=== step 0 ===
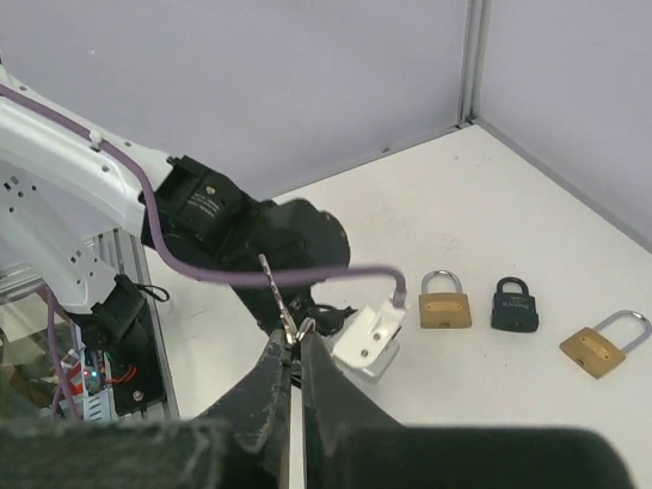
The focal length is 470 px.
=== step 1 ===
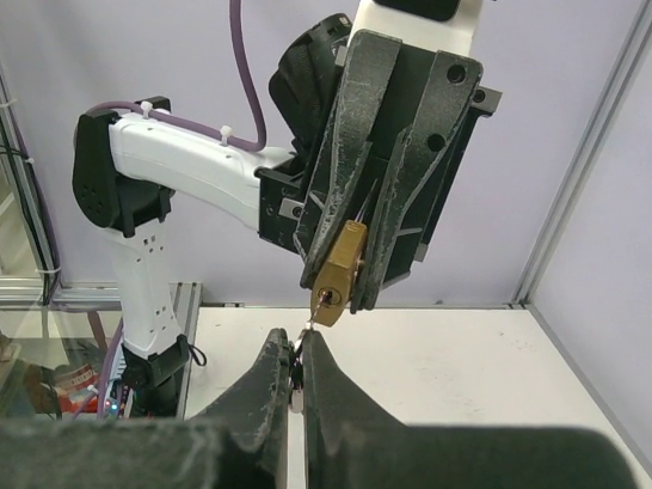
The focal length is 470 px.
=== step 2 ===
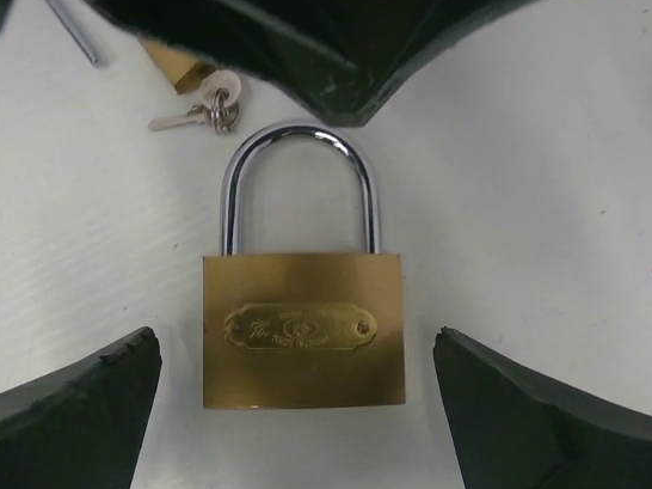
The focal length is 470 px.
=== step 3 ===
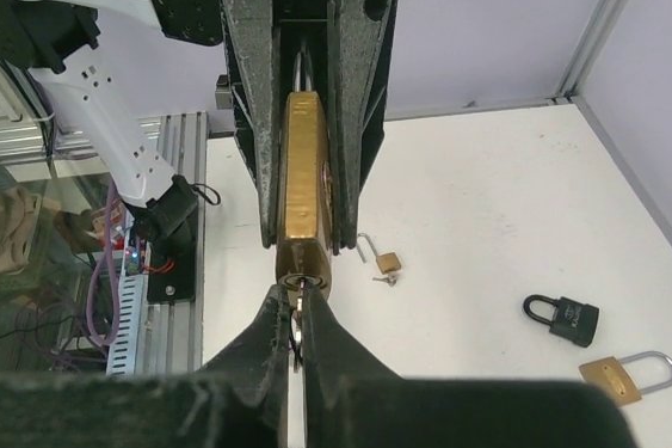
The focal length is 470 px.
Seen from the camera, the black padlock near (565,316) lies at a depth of 60.7 cm.
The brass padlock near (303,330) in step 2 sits 14.8 cm from the camera.
